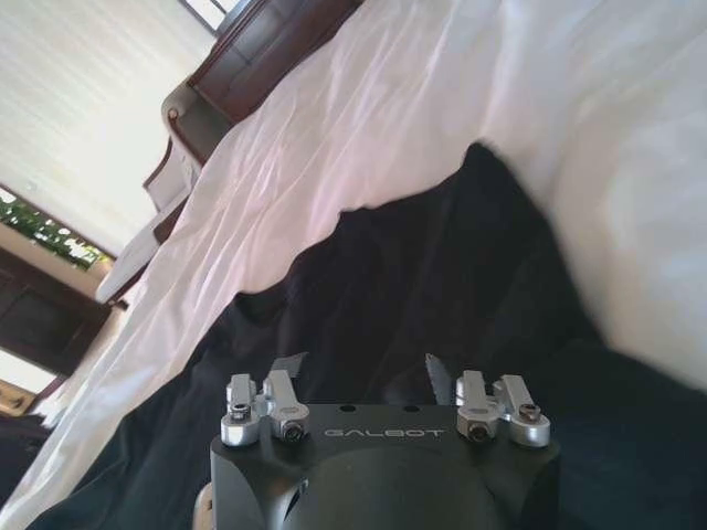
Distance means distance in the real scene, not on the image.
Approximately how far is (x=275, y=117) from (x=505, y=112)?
74.4cm

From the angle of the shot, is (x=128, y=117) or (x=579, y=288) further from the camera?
(x=128, y=117)

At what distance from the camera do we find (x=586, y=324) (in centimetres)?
20.6

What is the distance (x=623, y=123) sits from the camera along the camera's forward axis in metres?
0.27

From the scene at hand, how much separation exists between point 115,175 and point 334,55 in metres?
3.37

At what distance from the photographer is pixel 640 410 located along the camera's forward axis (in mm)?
158

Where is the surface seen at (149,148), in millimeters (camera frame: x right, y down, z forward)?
(-1664, -1008, 3592)

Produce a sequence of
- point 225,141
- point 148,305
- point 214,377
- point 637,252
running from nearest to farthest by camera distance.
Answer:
1. point 637,252
2. point 214,377
3. point 148,305
4. point 225,141

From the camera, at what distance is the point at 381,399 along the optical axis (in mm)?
265

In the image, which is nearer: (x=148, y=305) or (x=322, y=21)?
(x=148, y=305)

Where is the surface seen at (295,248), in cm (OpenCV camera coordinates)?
(-6.0, -2.2, 48.5)

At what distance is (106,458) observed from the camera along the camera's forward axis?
0.46m

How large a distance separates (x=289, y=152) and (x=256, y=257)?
0.885 ft

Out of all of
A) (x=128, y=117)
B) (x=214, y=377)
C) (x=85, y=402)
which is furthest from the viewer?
(x=128, y=117)

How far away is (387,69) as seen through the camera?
2.132ft

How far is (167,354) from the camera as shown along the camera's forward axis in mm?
620

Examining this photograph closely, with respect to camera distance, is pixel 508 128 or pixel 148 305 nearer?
pixel 508 128

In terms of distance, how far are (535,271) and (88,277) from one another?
18.689 feet

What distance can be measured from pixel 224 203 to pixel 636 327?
0.85m

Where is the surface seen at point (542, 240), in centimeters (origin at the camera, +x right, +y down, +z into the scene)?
(11.2, -1.7, 24.8)

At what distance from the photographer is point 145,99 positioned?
334.6 cm

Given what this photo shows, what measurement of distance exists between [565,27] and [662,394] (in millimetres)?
338

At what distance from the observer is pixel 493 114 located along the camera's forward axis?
1.240 ft
